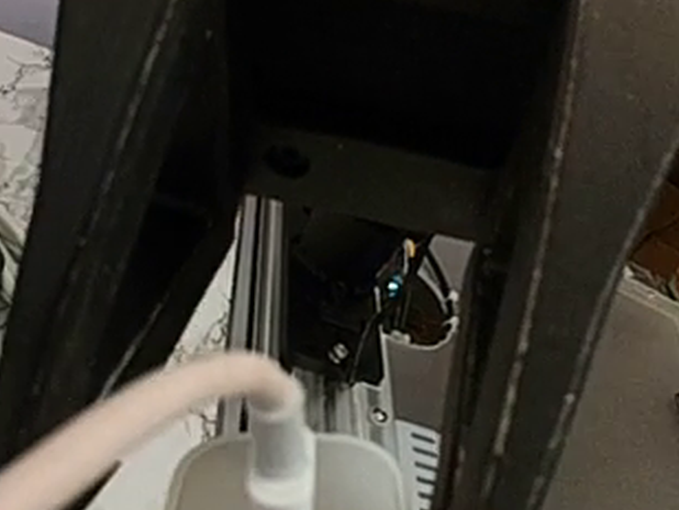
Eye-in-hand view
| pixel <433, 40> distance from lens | 4 in. |
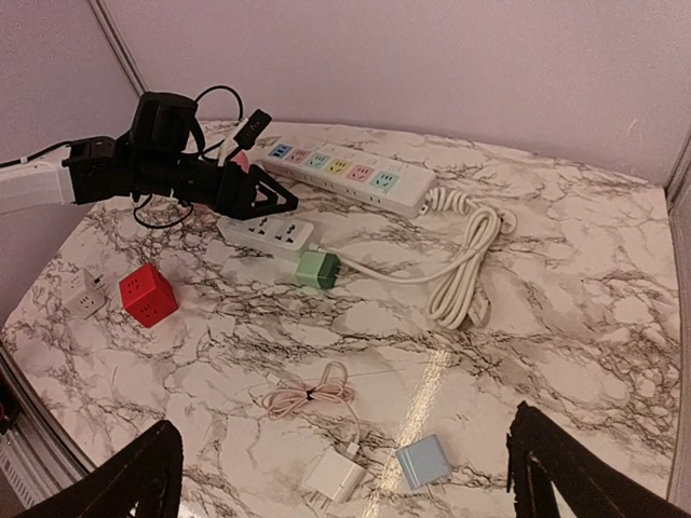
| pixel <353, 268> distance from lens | 19 in. |
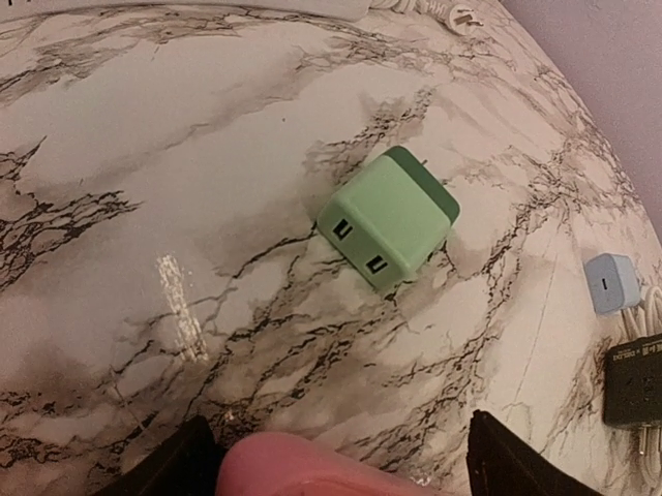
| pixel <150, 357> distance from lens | 4 in. |
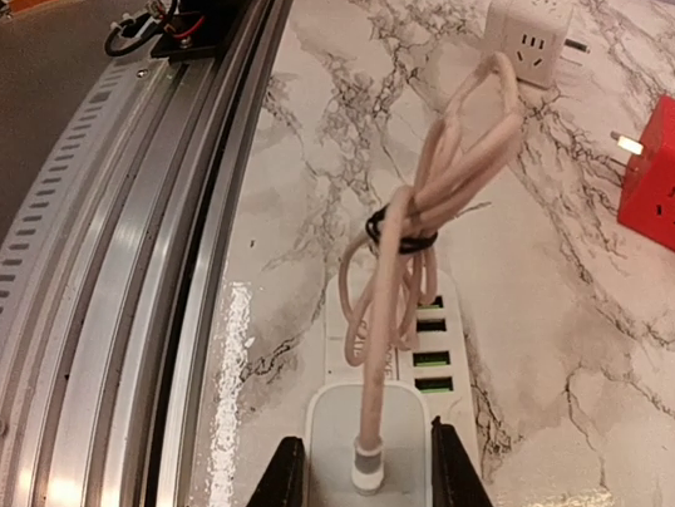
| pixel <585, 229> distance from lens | 8 in. |
